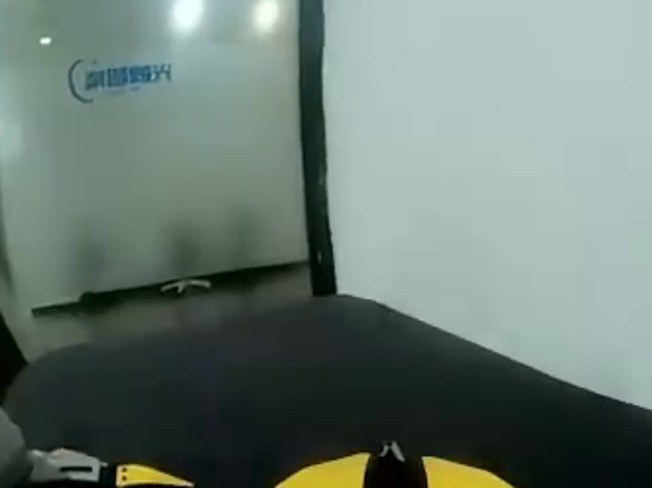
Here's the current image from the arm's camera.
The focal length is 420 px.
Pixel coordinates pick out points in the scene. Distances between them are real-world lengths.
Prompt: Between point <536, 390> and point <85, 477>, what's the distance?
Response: 44.2 cm.

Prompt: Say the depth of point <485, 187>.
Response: 51.1 cm.

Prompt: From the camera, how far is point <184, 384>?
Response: 52.4 cm.

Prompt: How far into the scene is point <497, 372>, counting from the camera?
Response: 46.4 cm.

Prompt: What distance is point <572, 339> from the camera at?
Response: 40.3 cm.

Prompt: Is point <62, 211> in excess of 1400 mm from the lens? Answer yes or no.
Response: No.

